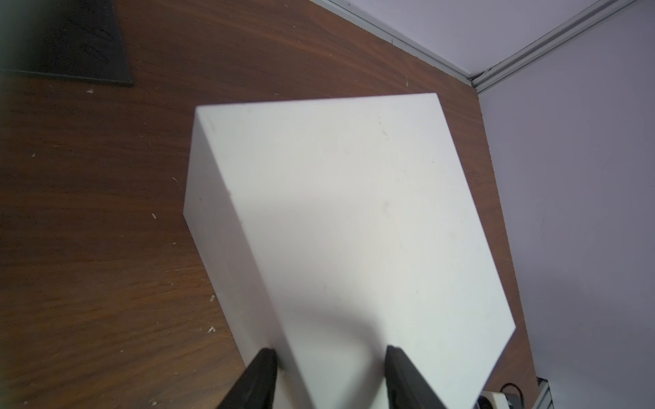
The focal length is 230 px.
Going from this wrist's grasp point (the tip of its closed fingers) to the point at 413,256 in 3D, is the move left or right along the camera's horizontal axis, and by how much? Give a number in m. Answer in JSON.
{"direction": "right", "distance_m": 0.042}

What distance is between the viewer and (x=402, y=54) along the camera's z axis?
42.7cm

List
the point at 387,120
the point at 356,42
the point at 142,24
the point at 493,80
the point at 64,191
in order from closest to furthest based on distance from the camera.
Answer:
the point at 387,120 < the point at 64,191 < the point at 142,24 < the point at 356,42 < the point at 493,80

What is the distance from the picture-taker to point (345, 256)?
0.089m

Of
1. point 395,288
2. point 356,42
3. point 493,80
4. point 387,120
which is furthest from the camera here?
point 493,80

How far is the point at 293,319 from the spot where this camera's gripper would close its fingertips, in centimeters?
3.2

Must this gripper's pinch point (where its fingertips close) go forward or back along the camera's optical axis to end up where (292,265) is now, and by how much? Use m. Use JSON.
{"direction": "back", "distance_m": 0.018}

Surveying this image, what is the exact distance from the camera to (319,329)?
7.7cm

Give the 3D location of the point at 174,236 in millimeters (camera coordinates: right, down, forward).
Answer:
(-122, 14, 184)

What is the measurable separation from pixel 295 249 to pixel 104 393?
0.181 m

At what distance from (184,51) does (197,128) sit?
19.7cm

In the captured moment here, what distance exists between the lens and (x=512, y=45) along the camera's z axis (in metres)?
0.502

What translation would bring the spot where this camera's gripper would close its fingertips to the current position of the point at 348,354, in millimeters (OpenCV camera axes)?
(7, -6, -14)

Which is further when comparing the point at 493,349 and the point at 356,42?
the point at 356,42

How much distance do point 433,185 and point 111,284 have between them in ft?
0.732

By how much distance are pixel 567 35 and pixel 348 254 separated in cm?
70.8

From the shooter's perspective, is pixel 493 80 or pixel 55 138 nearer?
pixel 55 138

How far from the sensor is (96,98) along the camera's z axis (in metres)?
0.171

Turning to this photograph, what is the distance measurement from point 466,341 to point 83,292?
24.1cm

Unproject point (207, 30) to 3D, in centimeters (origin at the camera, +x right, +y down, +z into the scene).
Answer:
(-11.9, -17.4, 22.7)

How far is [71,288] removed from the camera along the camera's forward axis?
14.9 centimetres

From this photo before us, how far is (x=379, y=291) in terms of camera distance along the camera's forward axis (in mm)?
95

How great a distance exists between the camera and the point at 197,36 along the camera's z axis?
0.724 feet

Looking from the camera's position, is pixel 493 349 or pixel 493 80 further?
pixel 493 80

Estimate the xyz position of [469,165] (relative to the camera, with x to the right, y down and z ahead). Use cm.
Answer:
(31.6, -10.9, 51.0)

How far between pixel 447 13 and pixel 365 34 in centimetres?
16.6

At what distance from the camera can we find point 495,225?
53.5 centimetres
